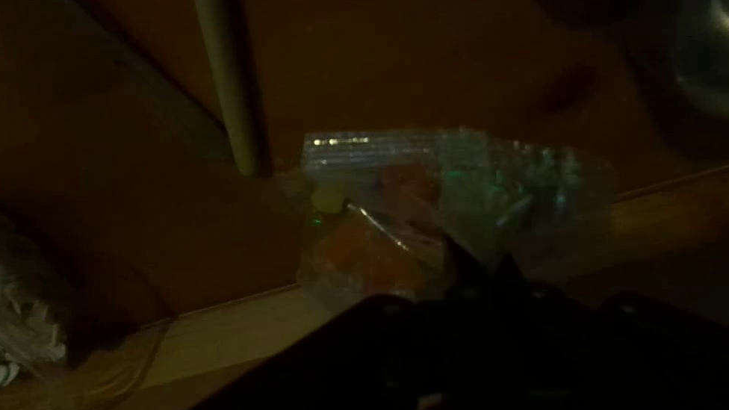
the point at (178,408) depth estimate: 11.5 inches
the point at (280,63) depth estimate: 9.3 inches
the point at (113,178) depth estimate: 10.7 inches
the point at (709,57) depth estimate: 8.4 inches
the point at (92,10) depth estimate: 8.5 inches
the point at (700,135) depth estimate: 10.8 inches
